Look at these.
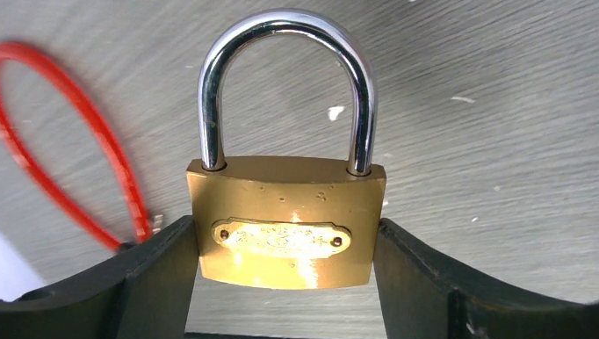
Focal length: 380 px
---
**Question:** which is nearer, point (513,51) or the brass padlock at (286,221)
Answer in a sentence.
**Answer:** Pretty sure it's the brass padlock at (286,221).

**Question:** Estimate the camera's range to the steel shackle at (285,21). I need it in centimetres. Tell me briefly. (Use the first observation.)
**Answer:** 10.5 cm, roughly.

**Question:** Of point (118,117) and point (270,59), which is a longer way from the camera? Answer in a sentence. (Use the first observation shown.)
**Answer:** That's point (118,117).

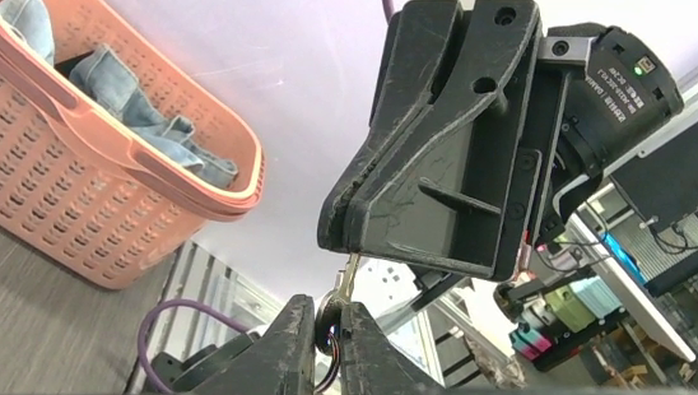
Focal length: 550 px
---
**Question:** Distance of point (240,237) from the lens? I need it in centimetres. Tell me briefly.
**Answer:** About 75.3 cm.

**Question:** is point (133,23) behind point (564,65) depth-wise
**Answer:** yes

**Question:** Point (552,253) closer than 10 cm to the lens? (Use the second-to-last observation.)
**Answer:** no

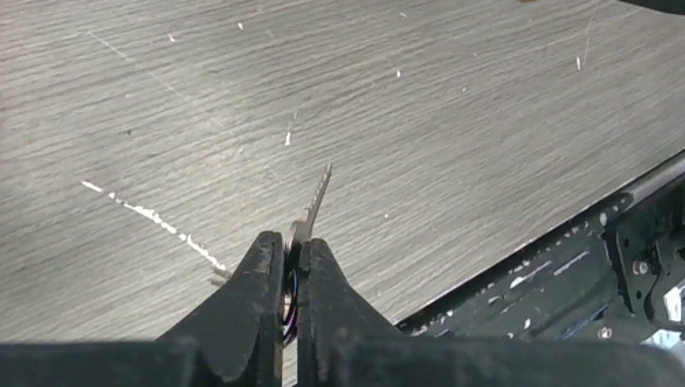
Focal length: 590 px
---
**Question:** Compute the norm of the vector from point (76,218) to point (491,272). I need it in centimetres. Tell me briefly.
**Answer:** 24.3 cm or so.

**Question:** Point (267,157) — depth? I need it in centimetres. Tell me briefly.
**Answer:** Close to 28.1 cm.

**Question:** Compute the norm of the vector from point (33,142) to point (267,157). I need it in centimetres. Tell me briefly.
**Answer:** Best guess: 10.3 cm.

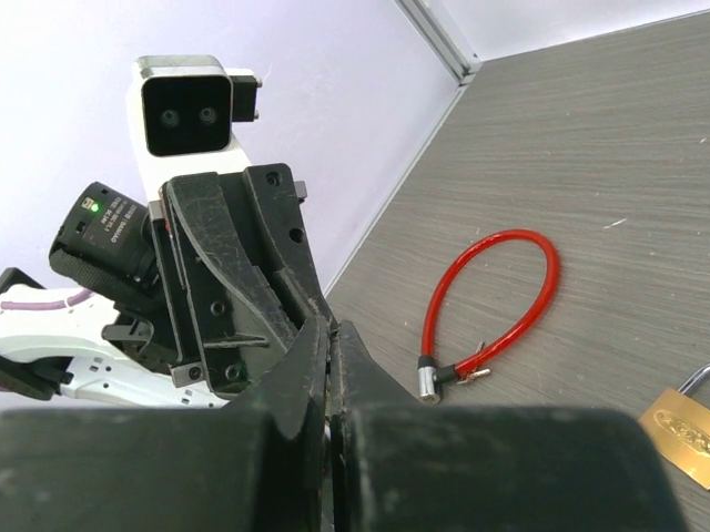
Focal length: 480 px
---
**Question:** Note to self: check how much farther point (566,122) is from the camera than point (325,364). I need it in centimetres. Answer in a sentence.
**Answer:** Depth difference is 58.4 cm.

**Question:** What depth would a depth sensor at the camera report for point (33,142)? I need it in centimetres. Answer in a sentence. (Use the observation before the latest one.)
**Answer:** Its depth is about 22.3 cm.

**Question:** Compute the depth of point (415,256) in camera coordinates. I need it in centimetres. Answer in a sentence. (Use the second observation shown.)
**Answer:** That's 16.3 cm.

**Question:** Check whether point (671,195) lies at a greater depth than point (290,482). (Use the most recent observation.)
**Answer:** yes

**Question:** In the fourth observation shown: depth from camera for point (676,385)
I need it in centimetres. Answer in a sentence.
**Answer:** The depth is 41.4 cm.

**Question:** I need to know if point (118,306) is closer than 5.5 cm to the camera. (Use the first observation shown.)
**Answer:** no

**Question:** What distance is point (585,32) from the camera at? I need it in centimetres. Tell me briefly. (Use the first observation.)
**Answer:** Approximately 14.8 cm.

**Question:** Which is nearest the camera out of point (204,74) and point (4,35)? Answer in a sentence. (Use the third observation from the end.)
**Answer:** Point (4,35) is closest.

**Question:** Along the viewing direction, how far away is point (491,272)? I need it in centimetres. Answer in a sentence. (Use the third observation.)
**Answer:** It's roughly 36.9 cm from the lens.

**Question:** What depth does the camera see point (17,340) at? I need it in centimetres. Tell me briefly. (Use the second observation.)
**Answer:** Maybe 45.2 cm.

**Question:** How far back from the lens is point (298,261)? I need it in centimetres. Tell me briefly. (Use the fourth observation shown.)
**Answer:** About 20.8 cm.

